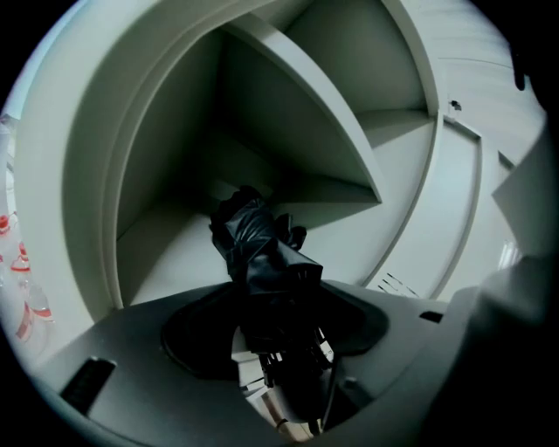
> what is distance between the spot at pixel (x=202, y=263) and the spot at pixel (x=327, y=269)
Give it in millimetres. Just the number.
201
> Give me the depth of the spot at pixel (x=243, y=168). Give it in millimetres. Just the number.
382
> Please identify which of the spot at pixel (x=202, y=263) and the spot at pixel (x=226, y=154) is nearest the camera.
spot at pixel (x=202, y=263)
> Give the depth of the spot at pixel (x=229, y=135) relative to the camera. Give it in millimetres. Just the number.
316
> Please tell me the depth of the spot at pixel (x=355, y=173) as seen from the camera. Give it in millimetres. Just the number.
180
